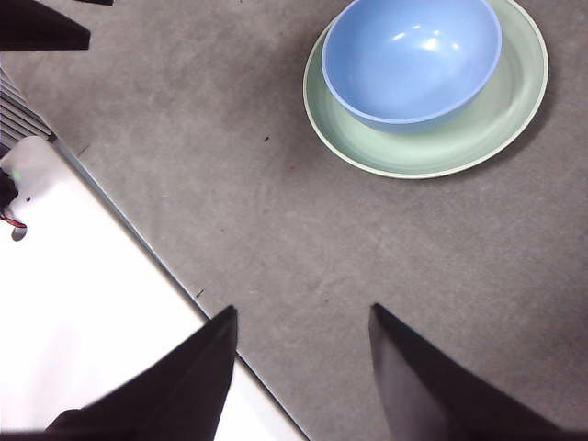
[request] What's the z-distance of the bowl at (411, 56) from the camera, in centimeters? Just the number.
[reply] 38.0
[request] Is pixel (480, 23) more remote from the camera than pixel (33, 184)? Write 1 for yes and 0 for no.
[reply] 0
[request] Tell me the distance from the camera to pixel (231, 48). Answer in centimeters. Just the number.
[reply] 44.8
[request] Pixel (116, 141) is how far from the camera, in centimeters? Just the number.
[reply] 44.6
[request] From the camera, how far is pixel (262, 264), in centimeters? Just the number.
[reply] 36.0
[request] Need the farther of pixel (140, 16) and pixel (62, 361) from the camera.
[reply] pixel (140, 16)
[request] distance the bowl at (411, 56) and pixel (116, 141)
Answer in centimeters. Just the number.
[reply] 31.3
